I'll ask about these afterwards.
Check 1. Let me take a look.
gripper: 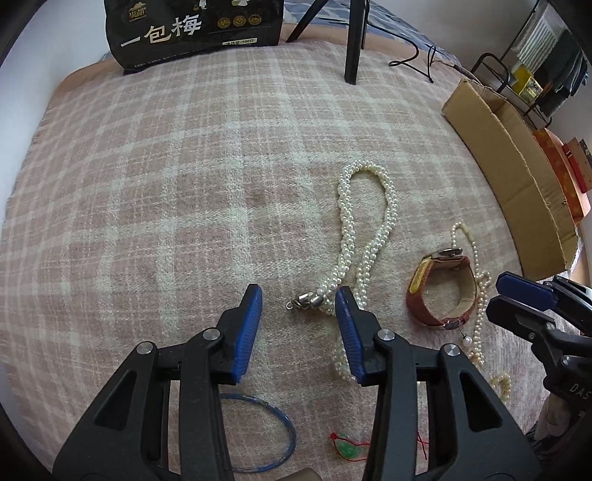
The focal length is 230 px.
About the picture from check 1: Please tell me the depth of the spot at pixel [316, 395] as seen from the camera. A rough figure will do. ~110 mm
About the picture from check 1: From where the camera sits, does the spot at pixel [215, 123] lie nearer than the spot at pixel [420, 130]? yes
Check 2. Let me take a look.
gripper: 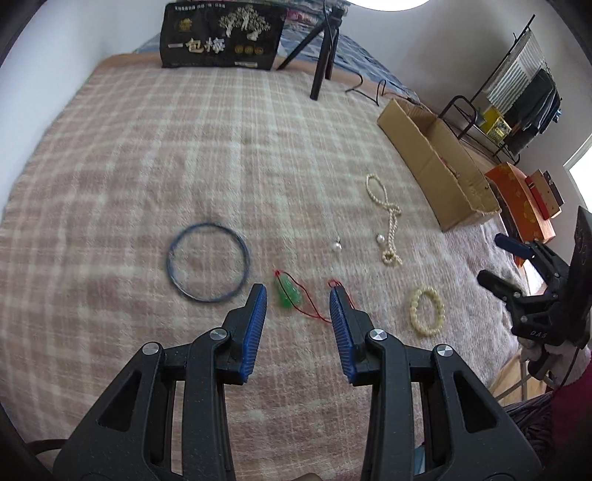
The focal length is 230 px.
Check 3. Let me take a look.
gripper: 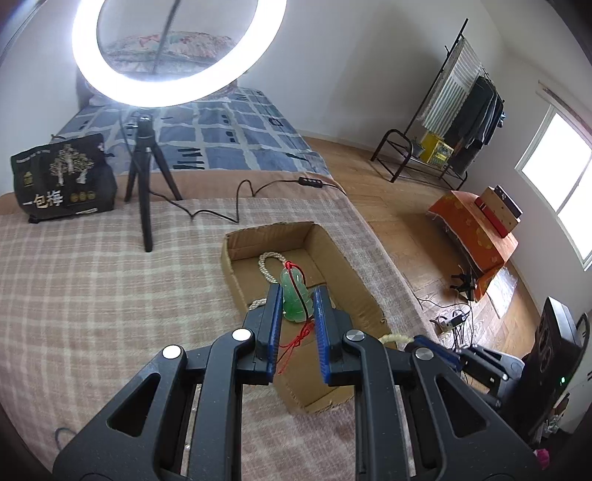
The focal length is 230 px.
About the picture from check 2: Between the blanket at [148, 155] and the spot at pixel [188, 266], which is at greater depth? the blanket at [148, 155]
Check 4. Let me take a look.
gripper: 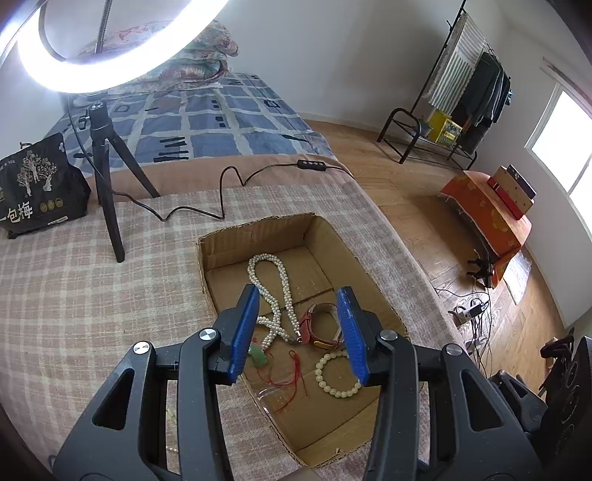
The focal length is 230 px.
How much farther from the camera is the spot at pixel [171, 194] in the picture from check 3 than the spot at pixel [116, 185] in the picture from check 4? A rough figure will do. 89 mm
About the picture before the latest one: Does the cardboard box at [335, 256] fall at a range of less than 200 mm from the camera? no
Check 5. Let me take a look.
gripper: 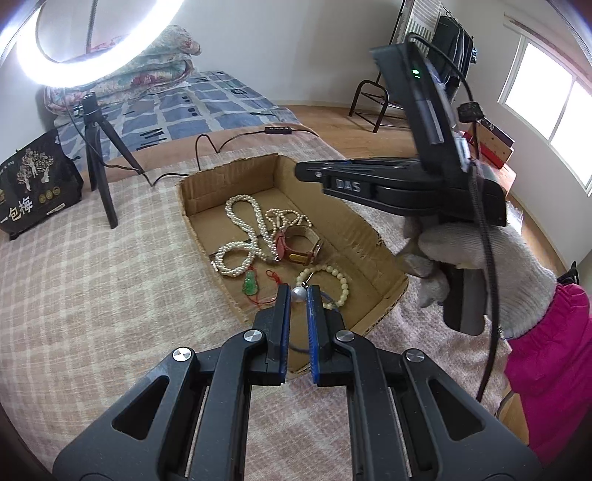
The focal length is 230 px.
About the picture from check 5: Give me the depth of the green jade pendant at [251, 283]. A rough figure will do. ~244 mm
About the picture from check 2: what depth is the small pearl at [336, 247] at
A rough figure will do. ~217 mm
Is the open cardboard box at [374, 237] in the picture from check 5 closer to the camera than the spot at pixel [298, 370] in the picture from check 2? no
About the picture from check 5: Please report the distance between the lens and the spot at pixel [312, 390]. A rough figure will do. ~187 mm
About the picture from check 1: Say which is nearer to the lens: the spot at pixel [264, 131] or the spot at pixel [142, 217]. the spot at pixel [142, 217]
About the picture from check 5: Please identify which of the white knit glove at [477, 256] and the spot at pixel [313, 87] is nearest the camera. the white knit glove at [477, 256]
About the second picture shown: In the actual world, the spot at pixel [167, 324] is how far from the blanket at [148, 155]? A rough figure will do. ~178 mm
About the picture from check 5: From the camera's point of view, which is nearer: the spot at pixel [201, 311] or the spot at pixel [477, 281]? the spot at pixel [477, 281]
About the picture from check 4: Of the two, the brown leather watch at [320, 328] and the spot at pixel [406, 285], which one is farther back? the spot at pixel [406, 285]
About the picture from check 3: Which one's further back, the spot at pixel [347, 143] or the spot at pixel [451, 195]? the spot at pixel [347, 143]
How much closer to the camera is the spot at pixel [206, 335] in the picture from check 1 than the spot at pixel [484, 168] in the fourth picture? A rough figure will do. 1958 mm
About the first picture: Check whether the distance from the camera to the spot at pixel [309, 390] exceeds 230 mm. no
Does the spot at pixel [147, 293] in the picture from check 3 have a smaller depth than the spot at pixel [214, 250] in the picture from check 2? no
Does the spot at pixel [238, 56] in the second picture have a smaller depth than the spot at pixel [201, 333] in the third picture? no
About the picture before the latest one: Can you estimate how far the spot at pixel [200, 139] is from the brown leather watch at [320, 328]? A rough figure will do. ~499 mm
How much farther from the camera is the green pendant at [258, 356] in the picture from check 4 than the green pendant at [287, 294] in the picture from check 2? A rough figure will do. 28 mm
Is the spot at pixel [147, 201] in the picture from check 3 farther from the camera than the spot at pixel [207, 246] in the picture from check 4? yes
